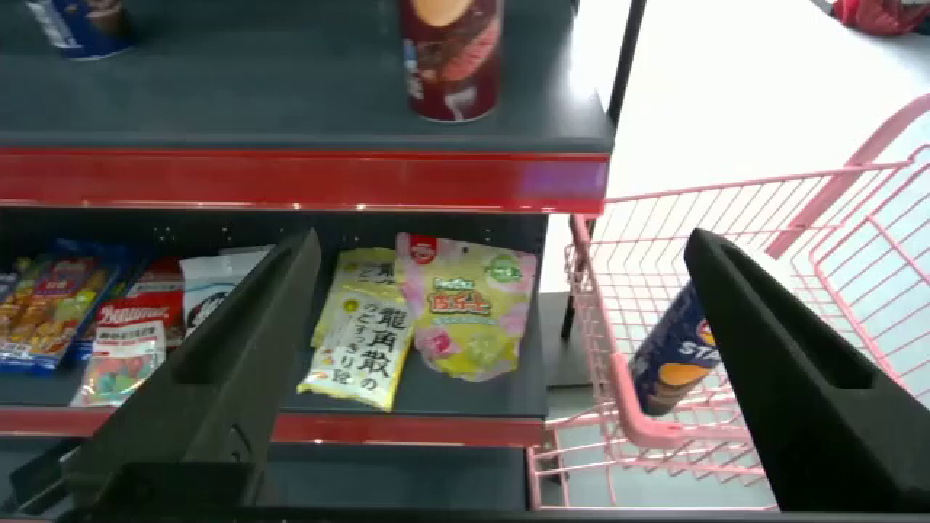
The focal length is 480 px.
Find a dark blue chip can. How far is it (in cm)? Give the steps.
Pixel: (672, 361)
Opposite edges: (651, 331), (701, 380)
Size in pixels = √((701 − 651)² + (380 − 331)²) = 70 px
Real size ≈ 6.6 cm
Depth = focal length × real size / size in pixels = 480 × 6.6 / 70 = 45.3 cm
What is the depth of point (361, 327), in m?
0.685
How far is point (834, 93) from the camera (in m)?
2.120
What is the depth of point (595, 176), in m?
0.319
